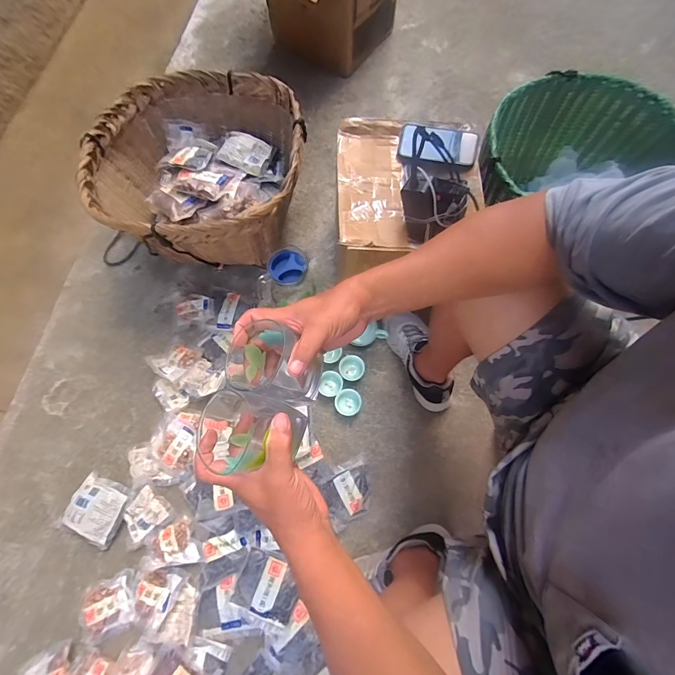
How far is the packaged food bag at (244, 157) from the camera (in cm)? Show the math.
Edges: (223, 142), (270, 163)
Physical size ≈ 14.4 cm
Apparent size = sqrt((270 - 223)^2 + (163 - 142)^2) = 51 px
Focal length ≈ 350 px
Distance from the camera = focal length * physical size / apparent size = 350 * 14.4 / 51 = 98.8 cm
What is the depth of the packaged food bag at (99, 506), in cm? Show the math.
Edges: (114, 481), (83, 539)
Physical size ≈ 15.3 cm
Apparent size = sqrt((114 - 83)^2 + (539 - 481)^2) = 66 px
Distance from the camera = focal length * physical size / apparent size = 350 * 15.3 / 66 = 81.1 cm
